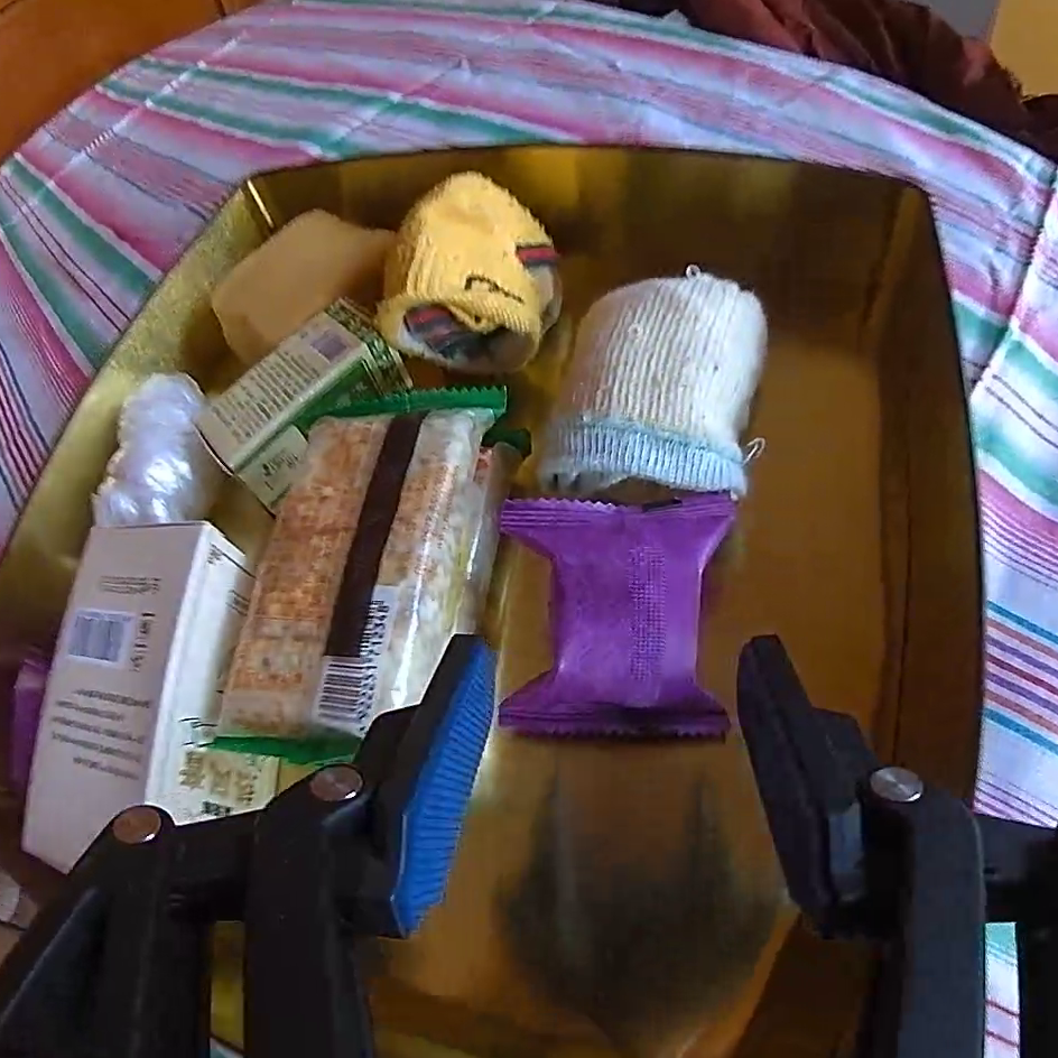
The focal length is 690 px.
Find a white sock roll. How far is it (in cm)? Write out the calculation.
Location: (664, 393)
Edges: (564, 370), (752, 400)
Size in the image = sqrt((752 - 564)**2 + (400 - 370)**2) = 190 px
Physical size ~ 5.4 cm
Distance = focal length * physical size / size in the image = 690 * 5.4 / 190 = 19.6 cm
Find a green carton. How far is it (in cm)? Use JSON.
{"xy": [305, 382], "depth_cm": 20.7}
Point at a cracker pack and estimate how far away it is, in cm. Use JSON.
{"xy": [361, 573], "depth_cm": 15.2}
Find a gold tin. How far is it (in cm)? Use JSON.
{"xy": [944, 405], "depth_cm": 17.2}
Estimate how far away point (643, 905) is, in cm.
15.0
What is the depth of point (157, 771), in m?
0.121
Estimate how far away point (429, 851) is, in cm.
7.3
